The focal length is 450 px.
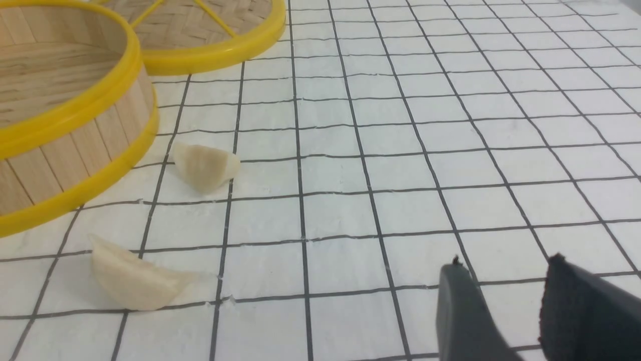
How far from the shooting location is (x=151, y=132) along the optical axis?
0.352m

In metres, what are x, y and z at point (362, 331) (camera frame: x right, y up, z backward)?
(0.017, -0.074, -0.236)

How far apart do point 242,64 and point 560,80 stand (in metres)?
0.299

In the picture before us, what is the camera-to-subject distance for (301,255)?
10.70 inches

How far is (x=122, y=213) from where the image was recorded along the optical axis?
296mm

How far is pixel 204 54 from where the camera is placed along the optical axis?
42.3cm

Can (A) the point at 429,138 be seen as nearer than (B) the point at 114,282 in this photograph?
No

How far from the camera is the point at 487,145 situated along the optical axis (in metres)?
0.350

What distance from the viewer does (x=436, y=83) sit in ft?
1.371

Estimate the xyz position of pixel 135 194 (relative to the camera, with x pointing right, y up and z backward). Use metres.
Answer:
(-0.132, -0.004, -0.309)

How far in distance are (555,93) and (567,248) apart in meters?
0.184

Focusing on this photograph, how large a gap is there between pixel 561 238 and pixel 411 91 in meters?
0.188

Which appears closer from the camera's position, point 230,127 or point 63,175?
point 63,175

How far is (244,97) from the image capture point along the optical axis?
1.311ft

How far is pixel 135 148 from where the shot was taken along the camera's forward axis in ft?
1.086

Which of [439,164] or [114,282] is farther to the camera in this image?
[439,164]

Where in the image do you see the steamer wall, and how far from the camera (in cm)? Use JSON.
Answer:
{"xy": [75, 151], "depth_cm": 28.5}

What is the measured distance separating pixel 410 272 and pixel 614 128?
23.0 cm
